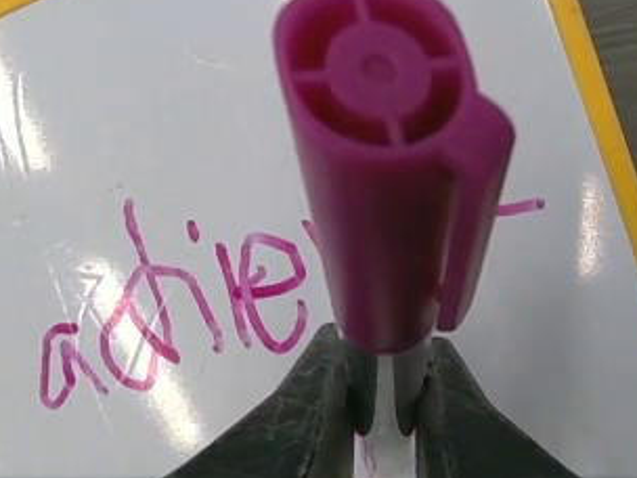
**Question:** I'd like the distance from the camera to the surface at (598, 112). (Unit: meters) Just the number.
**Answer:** 0.170

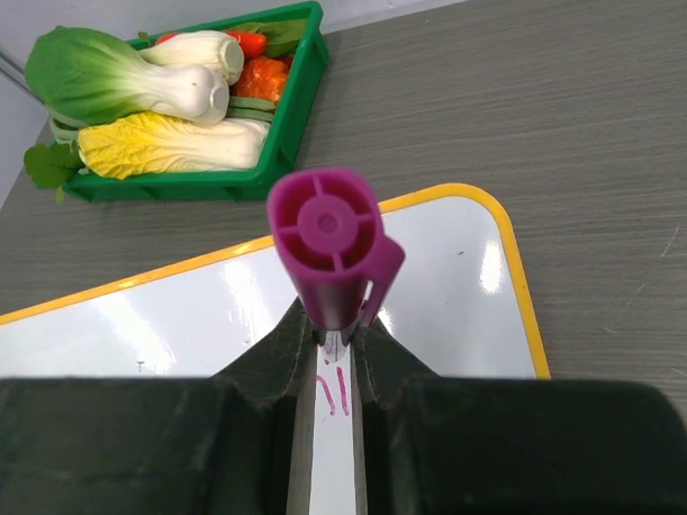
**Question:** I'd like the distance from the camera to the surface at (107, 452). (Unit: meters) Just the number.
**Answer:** 0.031

